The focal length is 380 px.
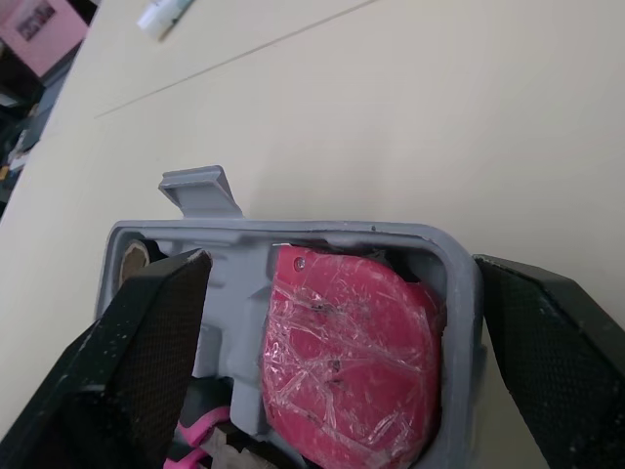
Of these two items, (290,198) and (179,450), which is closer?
(179,450)

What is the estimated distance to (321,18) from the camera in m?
0.22

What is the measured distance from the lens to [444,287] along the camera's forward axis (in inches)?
3.64

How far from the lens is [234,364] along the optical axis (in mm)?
132

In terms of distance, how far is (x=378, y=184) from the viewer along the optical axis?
0.498 ft

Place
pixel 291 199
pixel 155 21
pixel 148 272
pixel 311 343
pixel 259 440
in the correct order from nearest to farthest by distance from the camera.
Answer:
pixel 148 272 < pixel 311 343 < pixel 259 440 < pixel 291 199 < pixel 155 21

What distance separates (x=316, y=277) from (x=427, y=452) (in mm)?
51

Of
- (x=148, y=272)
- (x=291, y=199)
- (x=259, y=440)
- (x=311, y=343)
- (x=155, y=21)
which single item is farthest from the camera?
(x=155, y=21)

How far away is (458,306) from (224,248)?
0.311ft

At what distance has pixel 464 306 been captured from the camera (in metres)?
0.09

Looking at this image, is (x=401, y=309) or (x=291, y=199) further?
(x=291, y=199)

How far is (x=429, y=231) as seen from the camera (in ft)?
0.30

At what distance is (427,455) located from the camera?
0.279ft

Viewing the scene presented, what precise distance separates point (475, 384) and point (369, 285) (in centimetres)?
3.3

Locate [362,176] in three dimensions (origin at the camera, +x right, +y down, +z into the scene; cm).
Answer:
(2.0, -2.5, 15.8)

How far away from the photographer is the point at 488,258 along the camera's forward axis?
0.313 feet

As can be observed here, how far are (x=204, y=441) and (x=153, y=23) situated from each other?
380 millimetres

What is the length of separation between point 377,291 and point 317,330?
0.88 inches

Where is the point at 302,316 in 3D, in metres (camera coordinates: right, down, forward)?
(-0.003, 0.022, 0.110)

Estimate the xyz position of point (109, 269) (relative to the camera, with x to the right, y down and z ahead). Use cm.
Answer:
(-10.1, 1.5, 18.8)

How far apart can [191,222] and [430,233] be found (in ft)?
0.33

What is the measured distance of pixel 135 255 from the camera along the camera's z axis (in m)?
0.18

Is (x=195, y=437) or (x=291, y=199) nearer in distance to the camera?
(x=195, y=437)
